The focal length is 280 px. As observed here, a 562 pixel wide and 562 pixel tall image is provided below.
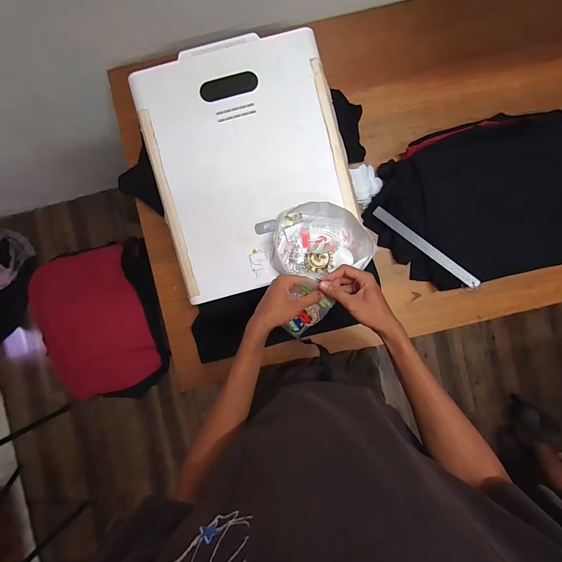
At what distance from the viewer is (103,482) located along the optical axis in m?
1.588

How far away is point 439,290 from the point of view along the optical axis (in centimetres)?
75.5

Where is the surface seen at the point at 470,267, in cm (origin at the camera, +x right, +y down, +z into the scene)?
(55.9, -3.8, 81.8)

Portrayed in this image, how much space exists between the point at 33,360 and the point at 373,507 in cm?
205.5

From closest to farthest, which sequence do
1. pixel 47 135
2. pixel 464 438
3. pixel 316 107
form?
pixel 464 438, pixel 316 107, pixel 47 135

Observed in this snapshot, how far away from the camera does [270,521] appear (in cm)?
22.6

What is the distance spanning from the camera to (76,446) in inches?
61.63

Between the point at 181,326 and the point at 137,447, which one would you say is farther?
the point at 137,447

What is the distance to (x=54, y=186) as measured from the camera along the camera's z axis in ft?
5.488

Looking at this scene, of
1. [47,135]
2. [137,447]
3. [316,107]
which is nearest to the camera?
[316,107]

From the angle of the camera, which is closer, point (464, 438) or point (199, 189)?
point (464, 438)

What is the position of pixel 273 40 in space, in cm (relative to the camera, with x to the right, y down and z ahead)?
(-1.6, -50.1, 58.0)

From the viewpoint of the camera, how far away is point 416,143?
754 mm

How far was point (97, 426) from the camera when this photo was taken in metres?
1.582

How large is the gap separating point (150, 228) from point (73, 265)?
0.336 metres

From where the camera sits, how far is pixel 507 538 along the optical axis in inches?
8.94

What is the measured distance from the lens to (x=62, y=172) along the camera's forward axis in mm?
1660

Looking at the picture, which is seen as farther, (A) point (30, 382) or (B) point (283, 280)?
(A) point (30, 382)

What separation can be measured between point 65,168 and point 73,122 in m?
0.282

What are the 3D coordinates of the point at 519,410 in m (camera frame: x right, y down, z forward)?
(1.278, 0.696, 1.491)

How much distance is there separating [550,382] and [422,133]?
1772 mm

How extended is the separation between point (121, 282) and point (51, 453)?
1338mm

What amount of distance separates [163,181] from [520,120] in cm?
88.7
